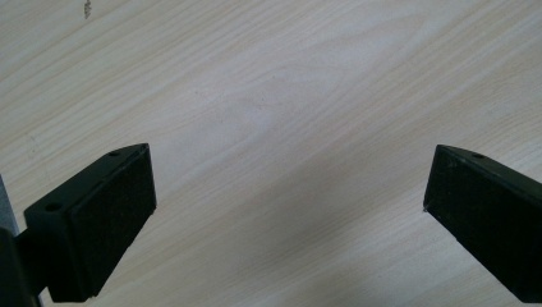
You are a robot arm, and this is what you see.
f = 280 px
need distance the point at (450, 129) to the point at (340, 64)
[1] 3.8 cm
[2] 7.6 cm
2
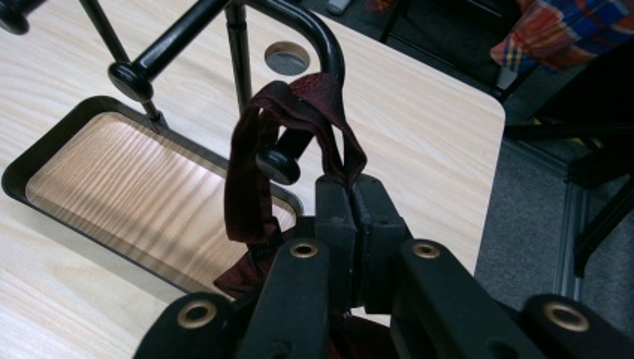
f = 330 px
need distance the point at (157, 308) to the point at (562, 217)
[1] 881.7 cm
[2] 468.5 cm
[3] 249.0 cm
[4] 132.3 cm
4
